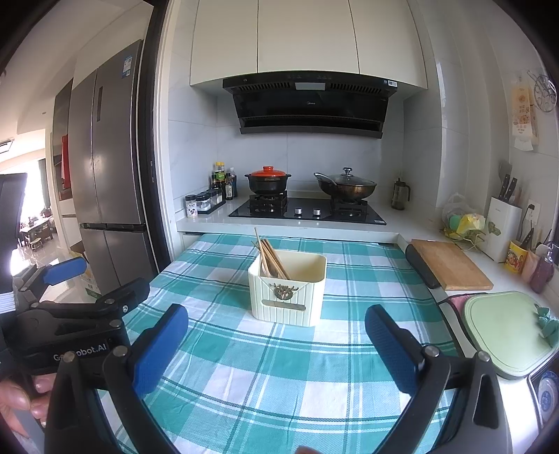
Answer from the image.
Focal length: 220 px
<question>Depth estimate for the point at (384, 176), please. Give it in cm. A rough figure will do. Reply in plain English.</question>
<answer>The depth is 124 centimetres.</answer>
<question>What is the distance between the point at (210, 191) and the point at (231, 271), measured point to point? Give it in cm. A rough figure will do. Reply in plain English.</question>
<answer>My estimate is 65 centimetres.</answer>
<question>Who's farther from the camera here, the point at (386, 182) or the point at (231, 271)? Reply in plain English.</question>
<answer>The point at (386, 182) is farther.</answer>
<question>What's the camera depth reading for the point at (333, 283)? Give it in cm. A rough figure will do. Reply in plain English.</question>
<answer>61 centimetres or so.</answer>
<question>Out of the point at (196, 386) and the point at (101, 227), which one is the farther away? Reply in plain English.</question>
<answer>It would be the point at (101, 227).</answer>
